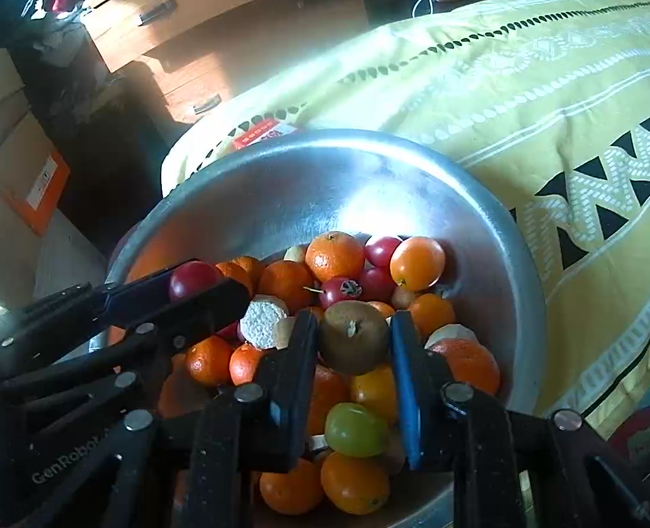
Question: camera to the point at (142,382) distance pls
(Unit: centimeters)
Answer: 9.0cm.

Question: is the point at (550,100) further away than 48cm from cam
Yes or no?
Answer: No.

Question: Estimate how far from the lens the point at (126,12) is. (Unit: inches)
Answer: 23.6in.

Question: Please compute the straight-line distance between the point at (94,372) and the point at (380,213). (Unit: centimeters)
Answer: 21.3cm.

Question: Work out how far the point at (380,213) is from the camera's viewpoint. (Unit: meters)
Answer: 0.259m.

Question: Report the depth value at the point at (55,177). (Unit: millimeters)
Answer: 713mm.

